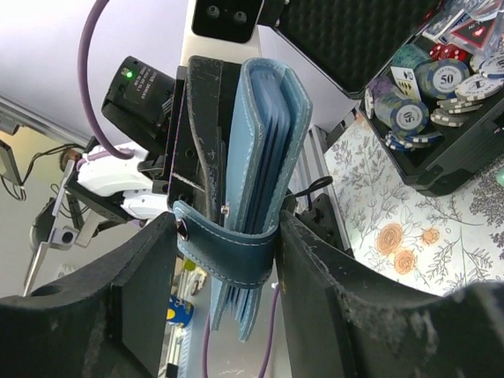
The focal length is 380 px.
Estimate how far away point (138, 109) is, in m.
0.331
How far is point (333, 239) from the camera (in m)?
0.524
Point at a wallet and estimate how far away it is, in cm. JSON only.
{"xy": [232, 249], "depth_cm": 13.4}
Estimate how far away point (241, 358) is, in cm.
60.3
